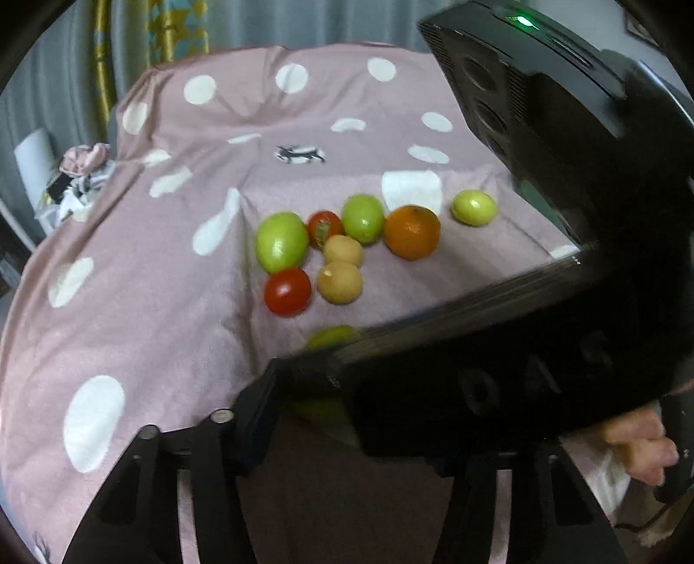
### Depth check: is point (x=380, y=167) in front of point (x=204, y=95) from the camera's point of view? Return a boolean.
true

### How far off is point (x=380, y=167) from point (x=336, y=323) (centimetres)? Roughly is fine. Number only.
24

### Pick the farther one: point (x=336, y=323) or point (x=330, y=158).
point (x=330, y=158)

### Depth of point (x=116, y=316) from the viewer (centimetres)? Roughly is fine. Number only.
15

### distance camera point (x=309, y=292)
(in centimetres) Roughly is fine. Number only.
16

